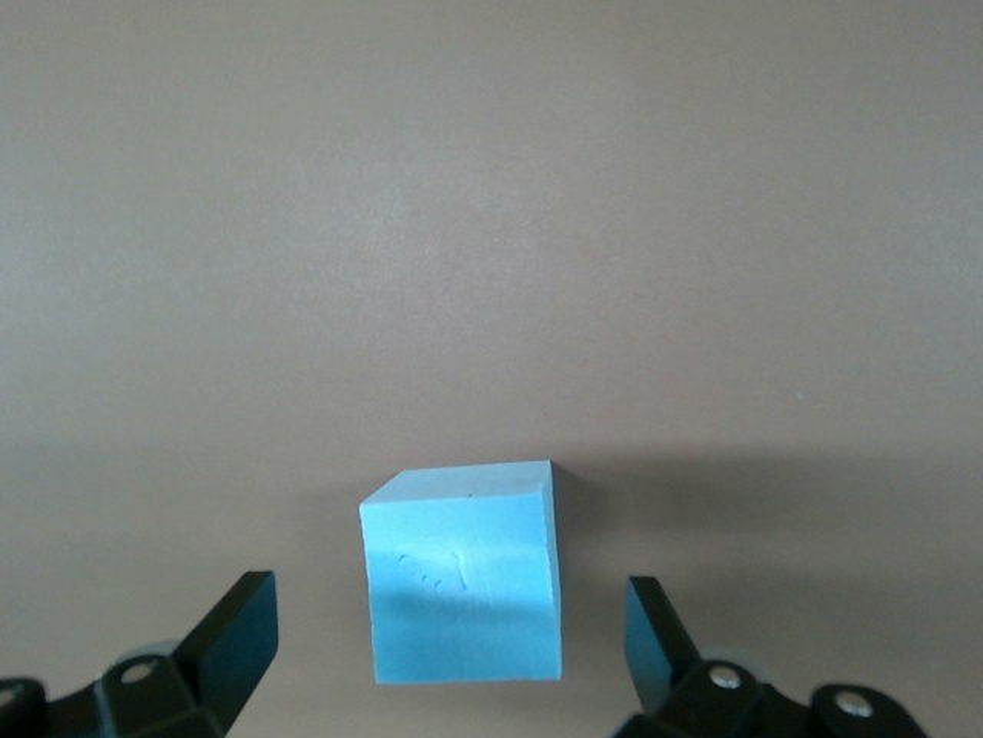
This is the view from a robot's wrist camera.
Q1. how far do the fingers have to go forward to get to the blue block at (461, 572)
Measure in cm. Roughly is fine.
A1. 2 centimeters.

